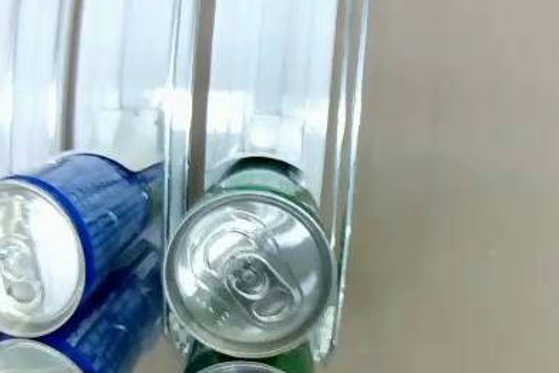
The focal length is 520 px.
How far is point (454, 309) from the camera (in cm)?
31.5
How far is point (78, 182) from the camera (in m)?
0.165
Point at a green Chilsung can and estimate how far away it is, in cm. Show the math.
Pixel: (249, 271)
Opposite edges: (195, 206), (317, 322)
Apparent size = sqrt((317 - 195)^2 + (322 - 206)^2) = 168 px
Physical size: about 5.0 cm
Distance = focal length * physical size / apparent size = 520 * 5.0 / 168 = 15.5 cm
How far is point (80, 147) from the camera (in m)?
0.267
